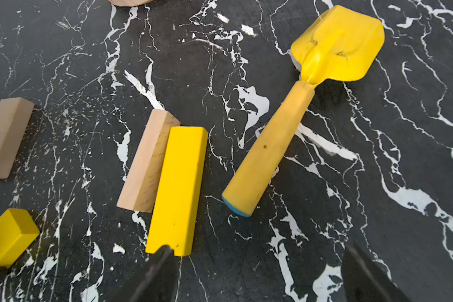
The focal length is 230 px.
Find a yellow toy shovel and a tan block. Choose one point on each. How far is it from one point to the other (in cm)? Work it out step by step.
Yellow toy shovel: pixel (299, 106), depth ≈ 17.1 cm
Tan block: pixel (149, 161), depth ≈ 17.7 cm
Gap in the image plane ≈ 12.2 cm
Depth gap = 17.7 - 17.1 = 0.6 cm
Total distance = √(gap in the image plane² + depth gap²) = √(12.2² + 0.6²) = 12.2 cm
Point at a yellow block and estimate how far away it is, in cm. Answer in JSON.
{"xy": [177, 190], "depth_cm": 17.4}
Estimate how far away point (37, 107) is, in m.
0.245
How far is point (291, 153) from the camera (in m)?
0.187
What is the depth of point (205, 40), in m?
0.244
